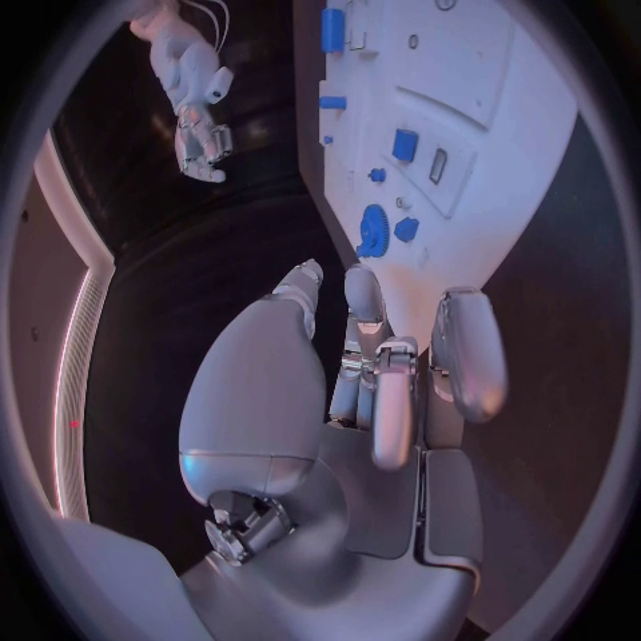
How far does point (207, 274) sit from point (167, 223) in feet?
1.956

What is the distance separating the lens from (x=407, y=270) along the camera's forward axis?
0.203 m

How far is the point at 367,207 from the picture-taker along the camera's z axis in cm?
22.9

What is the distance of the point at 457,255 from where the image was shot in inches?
5.01

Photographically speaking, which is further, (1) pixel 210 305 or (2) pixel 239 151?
(2) pixel 239 151

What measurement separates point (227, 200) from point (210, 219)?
0.144m

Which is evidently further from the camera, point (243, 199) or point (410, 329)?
point (243, 199)

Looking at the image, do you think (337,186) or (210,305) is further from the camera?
(210,305)

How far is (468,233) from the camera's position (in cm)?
11.1

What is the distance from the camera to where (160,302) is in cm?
67.0

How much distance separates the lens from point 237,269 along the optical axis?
73.2 centimetres

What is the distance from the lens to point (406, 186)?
0.525 feet

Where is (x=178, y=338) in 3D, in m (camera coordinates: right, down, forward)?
(-0.595, 0.064, 0.616)

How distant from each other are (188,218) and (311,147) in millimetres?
911

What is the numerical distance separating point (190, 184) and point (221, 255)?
1.919 ft

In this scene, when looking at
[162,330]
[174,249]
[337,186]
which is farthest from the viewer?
[174,249]

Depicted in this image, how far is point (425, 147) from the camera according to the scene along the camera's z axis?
11.4 cm

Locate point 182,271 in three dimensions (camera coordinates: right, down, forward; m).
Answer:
(-0.685, -0.187, 0.729)

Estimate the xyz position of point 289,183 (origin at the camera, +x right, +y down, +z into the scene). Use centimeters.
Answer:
(-19.8, -65.1, 97.0)

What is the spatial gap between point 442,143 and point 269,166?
1.187 metres

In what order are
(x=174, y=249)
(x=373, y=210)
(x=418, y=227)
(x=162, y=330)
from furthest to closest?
(x=174, y=249) → (x=162, y=330) → (x=373, y=210) → (x=418, y=227)

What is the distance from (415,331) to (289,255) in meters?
0.639

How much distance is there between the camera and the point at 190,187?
0.868 metres
